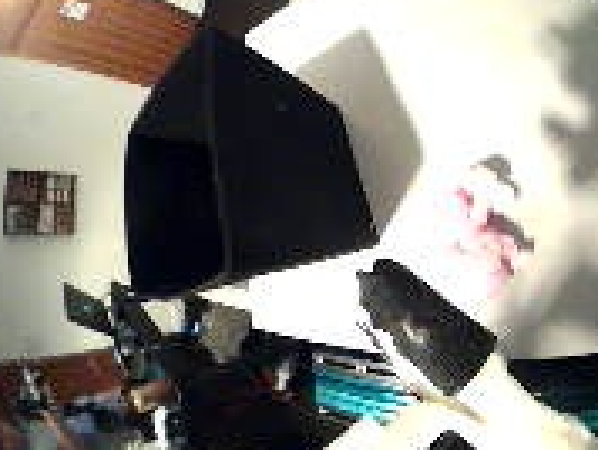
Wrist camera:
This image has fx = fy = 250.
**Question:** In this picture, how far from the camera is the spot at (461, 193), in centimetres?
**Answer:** roughly 24.8 centimetres

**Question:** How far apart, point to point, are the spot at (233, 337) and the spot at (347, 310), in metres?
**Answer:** roughly 1.126 metres

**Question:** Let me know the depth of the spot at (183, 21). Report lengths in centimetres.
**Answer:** roughly 246.8 centimetres

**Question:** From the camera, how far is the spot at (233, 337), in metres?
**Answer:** roughly 1.344 metres

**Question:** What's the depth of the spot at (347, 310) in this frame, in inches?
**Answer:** roughly 17.0 inches

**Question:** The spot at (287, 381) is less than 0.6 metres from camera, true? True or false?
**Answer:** false

